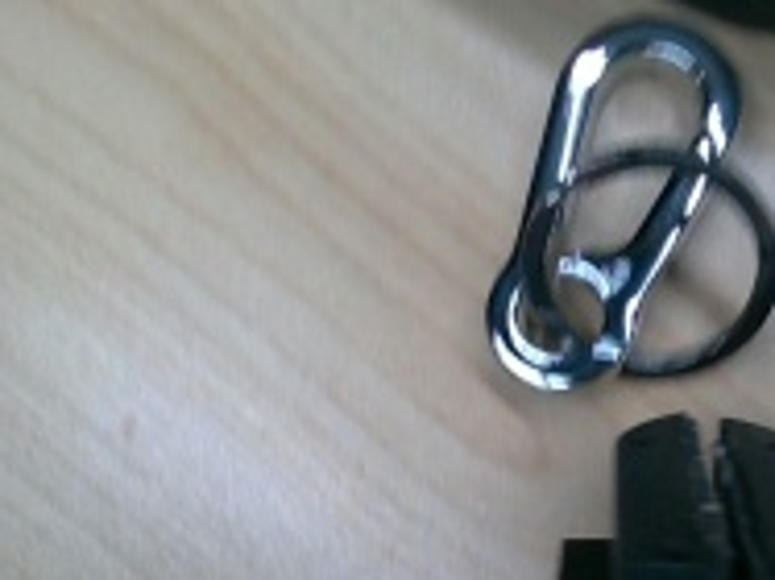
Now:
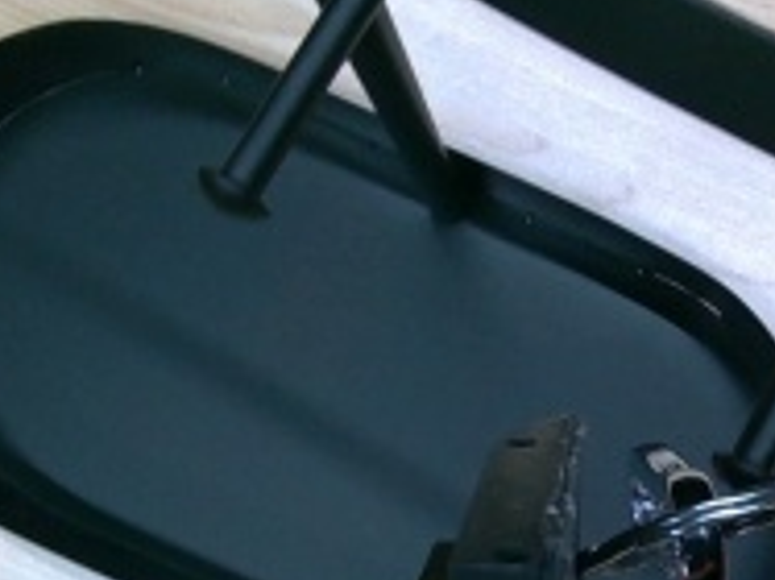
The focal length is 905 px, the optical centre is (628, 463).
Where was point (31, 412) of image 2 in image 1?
out of view
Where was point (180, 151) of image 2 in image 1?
out of view
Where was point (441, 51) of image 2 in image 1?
out of view
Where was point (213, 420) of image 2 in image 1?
out of view
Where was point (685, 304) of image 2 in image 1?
out of view
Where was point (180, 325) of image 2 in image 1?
out of view
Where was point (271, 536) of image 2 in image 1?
out of view
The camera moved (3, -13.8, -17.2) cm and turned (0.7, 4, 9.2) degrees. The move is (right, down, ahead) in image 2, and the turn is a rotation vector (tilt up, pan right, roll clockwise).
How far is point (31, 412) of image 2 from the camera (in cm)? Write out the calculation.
Same point in image 1: out of view, so can't triangulate
Depth ≈ 28.3 cm
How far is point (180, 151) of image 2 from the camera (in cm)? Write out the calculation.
Same point in image 1: out of view, so can't triangulate
Depth ≈ 28.5 cm
